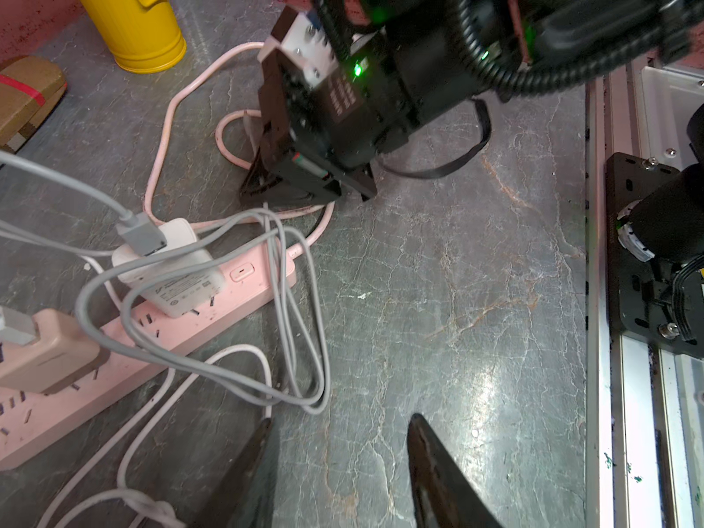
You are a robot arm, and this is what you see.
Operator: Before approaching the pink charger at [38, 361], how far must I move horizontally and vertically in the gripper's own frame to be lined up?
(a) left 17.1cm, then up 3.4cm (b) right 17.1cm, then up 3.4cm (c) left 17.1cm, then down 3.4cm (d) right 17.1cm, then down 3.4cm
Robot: (c) left 17.1cm, then down 3.4cm
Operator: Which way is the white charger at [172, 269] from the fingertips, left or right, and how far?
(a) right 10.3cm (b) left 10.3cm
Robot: (b) left 10.3cm
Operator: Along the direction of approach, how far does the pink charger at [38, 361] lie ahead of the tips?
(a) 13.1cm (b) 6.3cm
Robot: (b) 6.3cm
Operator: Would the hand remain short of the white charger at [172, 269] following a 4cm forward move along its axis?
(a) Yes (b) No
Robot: (a) Yes
